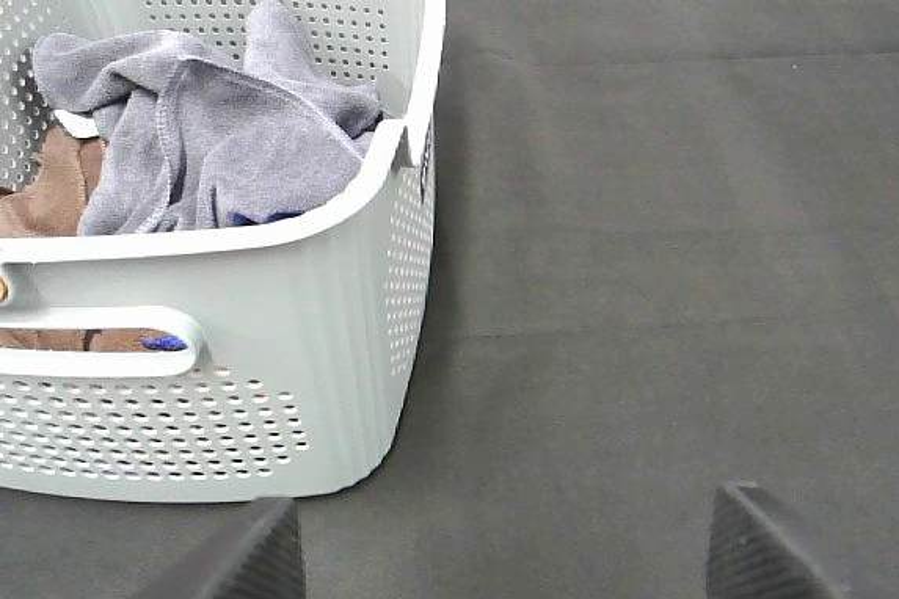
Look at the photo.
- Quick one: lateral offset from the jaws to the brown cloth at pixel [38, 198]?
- 25.9cm left.
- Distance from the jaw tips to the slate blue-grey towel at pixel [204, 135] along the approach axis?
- 35.8cm.
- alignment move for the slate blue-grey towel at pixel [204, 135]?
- 16.2cm left / 2.5cm up.
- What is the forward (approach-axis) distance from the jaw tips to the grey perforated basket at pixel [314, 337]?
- 18.0cm.
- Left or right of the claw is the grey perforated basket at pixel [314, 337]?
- Left.
